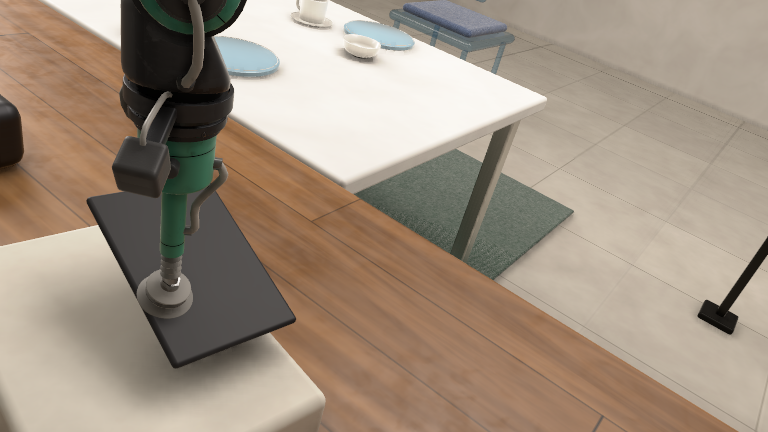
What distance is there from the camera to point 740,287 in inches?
93.47

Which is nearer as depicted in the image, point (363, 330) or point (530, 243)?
point (363, 330)

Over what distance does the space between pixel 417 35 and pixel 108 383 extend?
4.93 m

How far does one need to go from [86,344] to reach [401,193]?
2237 millimetres

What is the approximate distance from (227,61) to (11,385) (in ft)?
3.92

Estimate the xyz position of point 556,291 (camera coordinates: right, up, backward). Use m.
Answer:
(0.682, -0.298, -2.386)

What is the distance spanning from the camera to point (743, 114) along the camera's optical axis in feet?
17.07

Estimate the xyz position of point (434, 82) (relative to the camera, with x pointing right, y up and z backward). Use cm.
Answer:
(15.3, 40.3, -182.4)

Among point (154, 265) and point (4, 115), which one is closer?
point (154, 265)

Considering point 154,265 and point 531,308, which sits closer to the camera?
point 154,265

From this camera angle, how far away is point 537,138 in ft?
12.26

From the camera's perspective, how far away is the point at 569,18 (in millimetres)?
5823

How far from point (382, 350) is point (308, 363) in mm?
87

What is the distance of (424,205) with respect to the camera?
267.1 cm

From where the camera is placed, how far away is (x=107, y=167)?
0.85m

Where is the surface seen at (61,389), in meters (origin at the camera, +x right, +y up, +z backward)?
(-0.251, -0.135, -0.469)

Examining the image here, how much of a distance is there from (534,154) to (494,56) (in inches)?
73.99

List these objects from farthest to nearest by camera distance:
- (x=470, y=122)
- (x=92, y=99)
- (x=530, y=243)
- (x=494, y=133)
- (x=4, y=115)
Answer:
(x=530, y=243), (x=494, y=133), (x=470, y=122), (x=92, y=99), (x=4, y=115)

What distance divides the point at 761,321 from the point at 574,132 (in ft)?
5.83

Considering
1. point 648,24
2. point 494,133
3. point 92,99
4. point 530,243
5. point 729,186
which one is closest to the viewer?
point 92,99

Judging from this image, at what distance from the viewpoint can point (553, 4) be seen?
5.87 meters

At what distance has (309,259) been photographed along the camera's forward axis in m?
0.78

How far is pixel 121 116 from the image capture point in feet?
3.20
